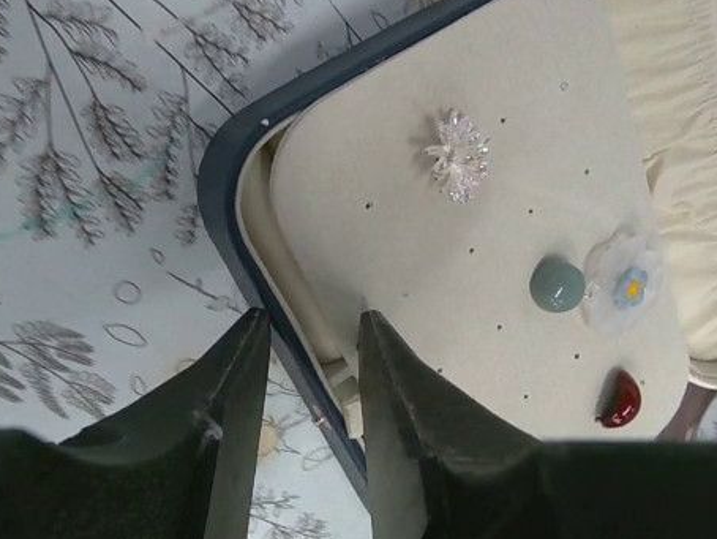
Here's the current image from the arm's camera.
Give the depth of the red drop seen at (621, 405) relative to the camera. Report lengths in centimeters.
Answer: 18.5
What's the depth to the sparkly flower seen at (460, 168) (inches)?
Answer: 5.8
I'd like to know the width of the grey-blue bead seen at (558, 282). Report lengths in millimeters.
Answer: 15
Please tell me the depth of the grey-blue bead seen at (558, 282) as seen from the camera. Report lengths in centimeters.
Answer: 16.3
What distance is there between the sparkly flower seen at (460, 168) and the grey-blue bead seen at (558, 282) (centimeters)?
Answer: 4.4
